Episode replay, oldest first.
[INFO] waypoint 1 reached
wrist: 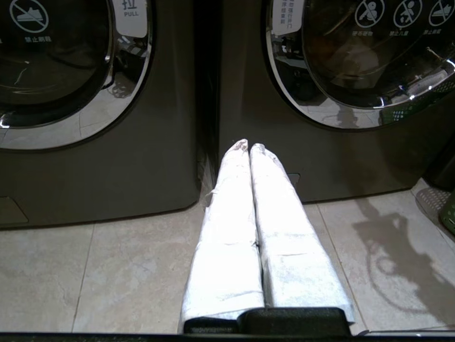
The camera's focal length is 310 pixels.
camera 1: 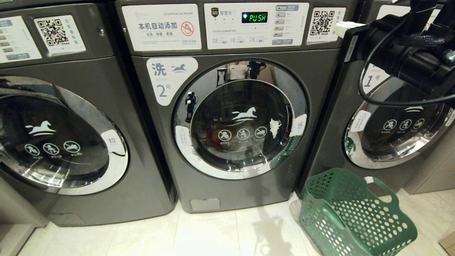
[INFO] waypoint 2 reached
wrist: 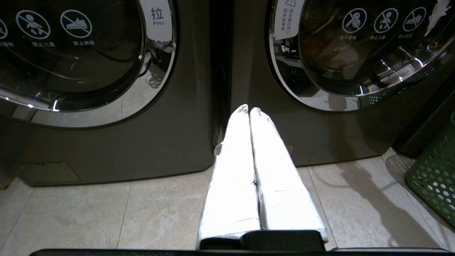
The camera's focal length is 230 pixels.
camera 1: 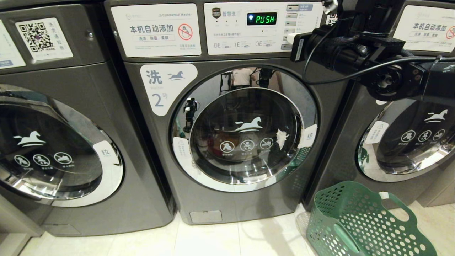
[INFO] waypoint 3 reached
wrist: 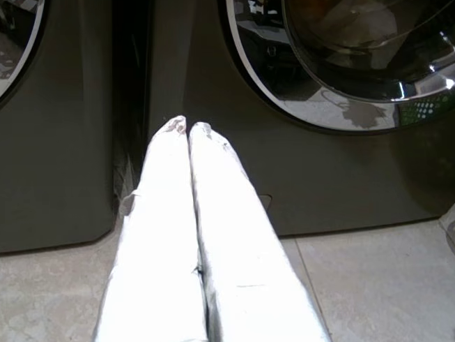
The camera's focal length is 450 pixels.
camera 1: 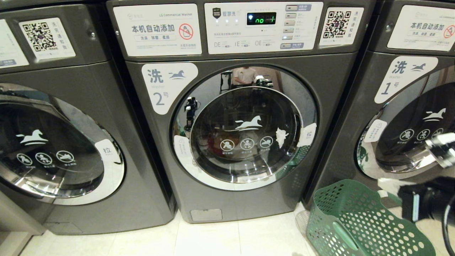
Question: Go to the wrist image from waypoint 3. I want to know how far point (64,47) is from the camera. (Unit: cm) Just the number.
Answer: 55.7

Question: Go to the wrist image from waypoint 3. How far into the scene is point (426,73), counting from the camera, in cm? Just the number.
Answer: 73.2

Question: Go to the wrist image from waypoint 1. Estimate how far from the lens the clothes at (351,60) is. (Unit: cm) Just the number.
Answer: 65.1

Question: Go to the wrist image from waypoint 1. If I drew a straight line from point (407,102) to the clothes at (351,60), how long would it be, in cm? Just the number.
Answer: 19.8

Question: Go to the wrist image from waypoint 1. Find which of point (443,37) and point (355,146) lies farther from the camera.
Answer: point (355,146)

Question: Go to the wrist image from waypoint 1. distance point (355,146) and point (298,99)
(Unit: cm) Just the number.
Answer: 24.9

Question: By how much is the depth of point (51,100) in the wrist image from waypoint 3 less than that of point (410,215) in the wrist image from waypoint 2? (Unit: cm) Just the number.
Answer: 18.2

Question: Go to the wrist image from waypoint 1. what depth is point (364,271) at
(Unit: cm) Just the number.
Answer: 82.8

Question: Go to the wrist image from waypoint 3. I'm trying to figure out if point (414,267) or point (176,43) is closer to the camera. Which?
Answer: point (176,43)

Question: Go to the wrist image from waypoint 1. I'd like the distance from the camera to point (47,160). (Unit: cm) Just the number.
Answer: 69.4

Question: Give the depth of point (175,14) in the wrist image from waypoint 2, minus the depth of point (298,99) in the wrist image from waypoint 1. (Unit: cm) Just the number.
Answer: -20.1

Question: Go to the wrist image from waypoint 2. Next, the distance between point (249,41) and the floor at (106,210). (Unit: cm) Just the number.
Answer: 70.7

